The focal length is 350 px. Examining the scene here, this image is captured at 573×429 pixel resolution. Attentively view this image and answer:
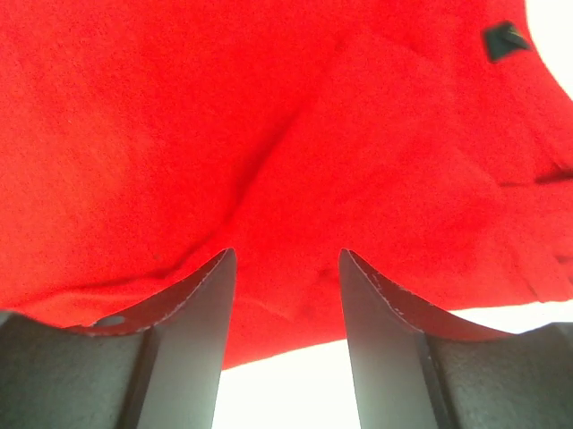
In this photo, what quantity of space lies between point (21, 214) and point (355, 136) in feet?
0.74

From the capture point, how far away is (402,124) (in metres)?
0.19

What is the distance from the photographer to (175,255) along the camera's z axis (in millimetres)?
228

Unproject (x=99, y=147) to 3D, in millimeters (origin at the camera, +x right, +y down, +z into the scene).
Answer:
(-115, -45, 213)

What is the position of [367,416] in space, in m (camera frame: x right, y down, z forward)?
(0.022, 0.056, 0.097)

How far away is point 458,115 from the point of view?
0.609 ft

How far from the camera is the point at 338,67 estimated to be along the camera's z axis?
0.610 feet

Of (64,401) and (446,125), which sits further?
(446,125)

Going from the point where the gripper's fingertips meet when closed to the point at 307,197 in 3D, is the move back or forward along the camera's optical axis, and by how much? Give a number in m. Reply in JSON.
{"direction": "forward", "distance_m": 0.057}

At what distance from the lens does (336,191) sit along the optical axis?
203mm

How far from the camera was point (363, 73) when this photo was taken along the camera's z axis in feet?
0.61

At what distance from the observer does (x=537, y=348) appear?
0.04m

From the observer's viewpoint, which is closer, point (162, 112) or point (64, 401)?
point (64, 401)

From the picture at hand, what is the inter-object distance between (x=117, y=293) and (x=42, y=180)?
0.09 metres

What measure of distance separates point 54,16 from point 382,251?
0.23 metres

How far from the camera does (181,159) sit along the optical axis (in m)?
0.21

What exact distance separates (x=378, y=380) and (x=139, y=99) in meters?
0.19

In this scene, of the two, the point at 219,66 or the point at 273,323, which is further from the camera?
the point at 273,323

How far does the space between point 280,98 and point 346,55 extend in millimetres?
42

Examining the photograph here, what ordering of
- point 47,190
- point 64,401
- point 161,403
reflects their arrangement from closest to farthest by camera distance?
point 64,401
point 161,403
point 47,190

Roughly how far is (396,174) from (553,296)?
0.387ft

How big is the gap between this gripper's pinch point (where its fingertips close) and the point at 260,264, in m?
0.07

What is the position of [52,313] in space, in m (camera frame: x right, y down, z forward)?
(-0.167, 0.067, 0.246)

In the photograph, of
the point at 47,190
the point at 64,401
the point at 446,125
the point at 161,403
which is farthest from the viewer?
the point at 47,190

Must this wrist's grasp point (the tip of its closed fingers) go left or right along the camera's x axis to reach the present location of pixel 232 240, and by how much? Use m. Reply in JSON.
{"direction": "left", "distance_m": 0.033}

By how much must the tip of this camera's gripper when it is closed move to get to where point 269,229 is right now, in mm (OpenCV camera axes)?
(-9, -11, 66)

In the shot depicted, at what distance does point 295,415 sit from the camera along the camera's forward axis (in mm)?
256
